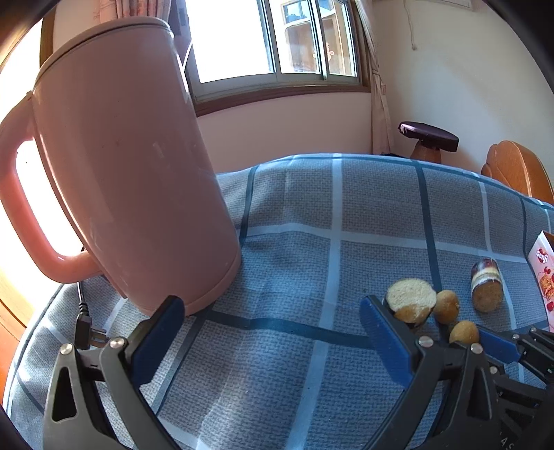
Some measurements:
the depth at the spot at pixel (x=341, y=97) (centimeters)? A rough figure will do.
136 centimeters
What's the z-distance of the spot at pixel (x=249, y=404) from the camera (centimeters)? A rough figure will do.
10 centimeters
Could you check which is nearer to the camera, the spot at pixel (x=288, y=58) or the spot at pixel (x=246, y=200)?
the spot at pixel (x=246, y=200)
